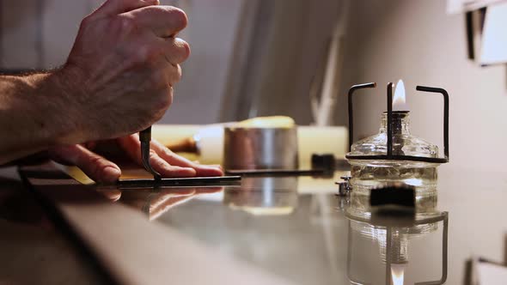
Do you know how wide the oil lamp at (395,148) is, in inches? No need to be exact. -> roughly 3 inches
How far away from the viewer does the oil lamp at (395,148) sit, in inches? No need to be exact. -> roughly 26 inches
